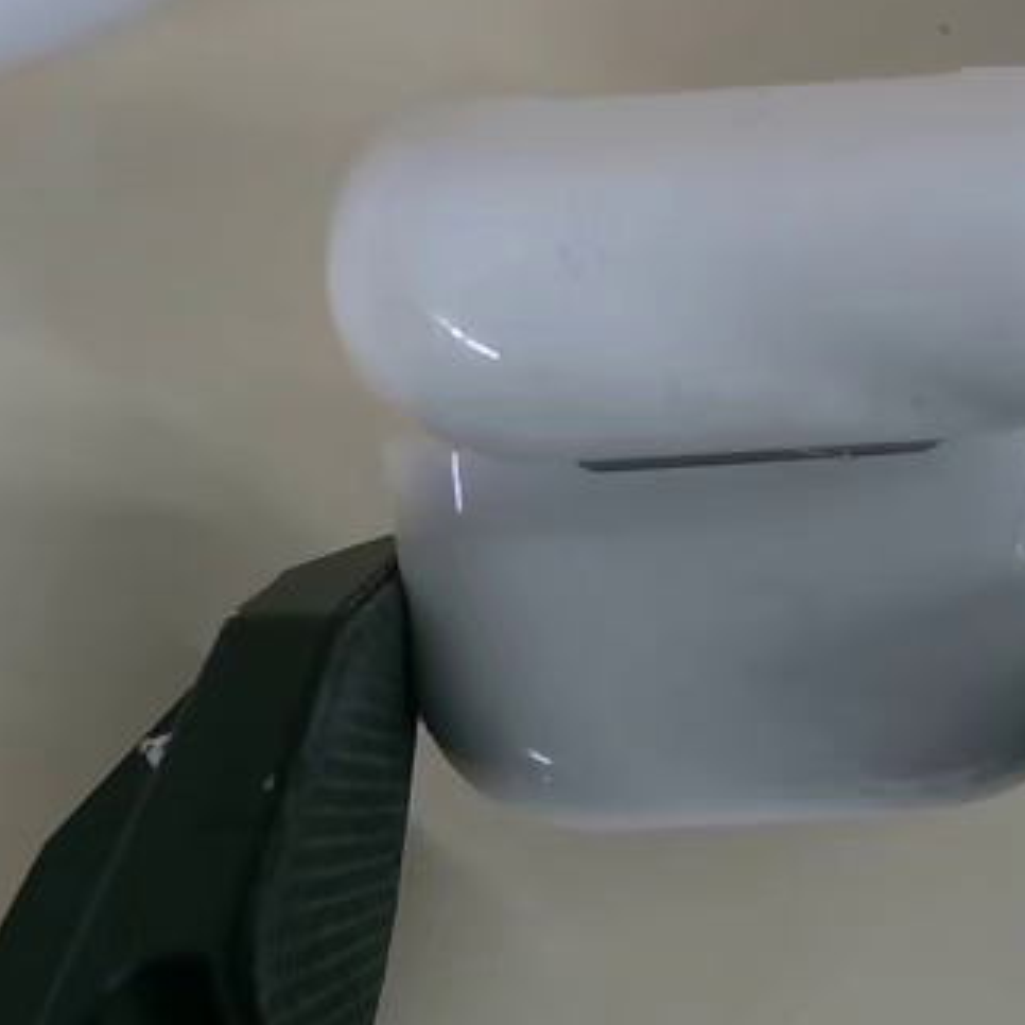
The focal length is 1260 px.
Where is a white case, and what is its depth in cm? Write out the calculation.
Pixel: (756, 479)
Opposite edges: (751, 91), (798, 815)
Apparent size = sqrt((798 - 751)**2 + (815 - 91)**2) = 726 px
True size ~ 4.8 cm
Depth = focal length * true size / apparent size = 1260 * 4.8 / 726 = 8.3 cm
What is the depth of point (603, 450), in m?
0.07
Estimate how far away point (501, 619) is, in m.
0.09
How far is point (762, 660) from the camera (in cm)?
8.4
